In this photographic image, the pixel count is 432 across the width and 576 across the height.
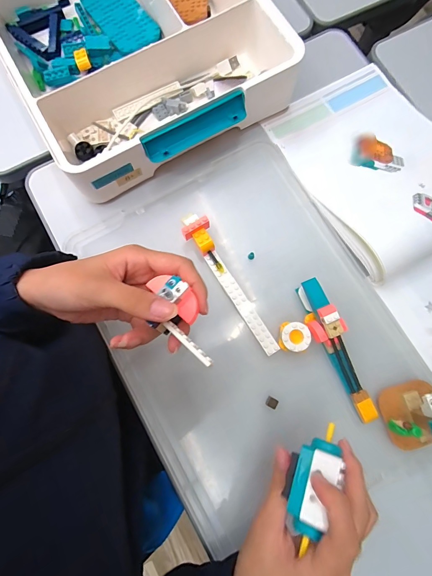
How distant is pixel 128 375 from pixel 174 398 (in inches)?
2.29

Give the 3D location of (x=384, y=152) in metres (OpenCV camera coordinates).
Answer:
(0.211, -0.170, 0.397)

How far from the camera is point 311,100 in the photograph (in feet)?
1.407

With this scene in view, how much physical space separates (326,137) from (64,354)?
0.398 metres

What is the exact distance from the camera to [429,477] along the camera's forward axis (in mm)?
331

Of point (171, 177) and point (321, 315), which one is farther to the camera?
point (171, 177)

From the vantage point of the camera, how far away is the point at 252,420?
351 millimetres

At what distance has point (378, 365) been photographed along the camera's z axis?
35.1cm

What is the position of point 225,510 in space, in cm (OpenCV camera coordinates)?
(0.9, 22.0, 31.2)

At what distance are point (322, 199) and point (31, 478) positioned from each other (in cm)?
39.2

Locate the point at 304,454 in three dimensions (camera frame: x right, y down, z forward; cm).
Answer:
(6.6, 12.6, 23.9)

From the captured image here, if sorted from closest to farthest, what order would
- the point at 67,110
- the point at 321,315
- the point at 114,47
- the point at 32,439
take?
the point at 32,439, the point at 321,315, the point at 67,110, the point at 114,47

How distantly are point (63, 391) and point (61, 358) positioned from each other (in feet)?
0.090

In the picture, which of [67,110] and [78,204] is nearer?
[67,110]

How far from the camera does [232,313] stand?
1.210 feet

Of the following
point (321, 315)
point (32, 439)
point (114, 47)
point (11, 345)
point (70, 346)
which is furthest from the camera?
point (114, 47)

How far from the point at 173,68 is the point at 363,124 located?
25.4 centimetres

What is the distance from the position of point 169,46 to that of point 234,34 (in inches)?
3.55

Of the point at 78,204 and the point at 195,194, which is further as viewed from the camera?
the point at 78,204

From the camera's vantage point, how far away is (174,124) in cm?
34.0

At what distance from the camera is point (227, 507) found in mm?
313

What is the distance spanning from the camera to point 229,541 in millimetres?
299

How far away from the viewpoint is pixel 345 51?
45.2 centimetres
